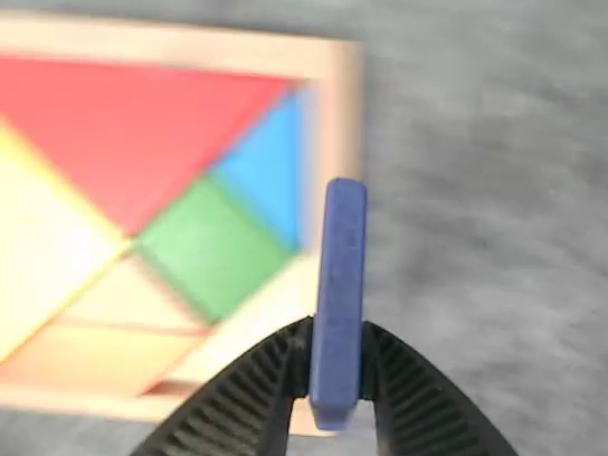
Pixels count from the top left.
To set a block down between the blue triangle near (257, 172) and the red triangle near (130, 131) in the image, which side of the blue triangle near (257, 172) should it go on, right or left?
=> Left.
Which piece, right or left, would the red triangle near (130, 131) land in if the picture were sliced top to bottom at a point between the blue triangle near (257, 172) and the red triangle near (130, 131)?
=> Left.
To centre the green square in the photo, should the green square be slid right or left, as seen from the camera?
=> Right.
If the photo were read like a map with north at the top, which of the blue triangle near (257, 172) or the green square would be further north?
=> The blue triangle.
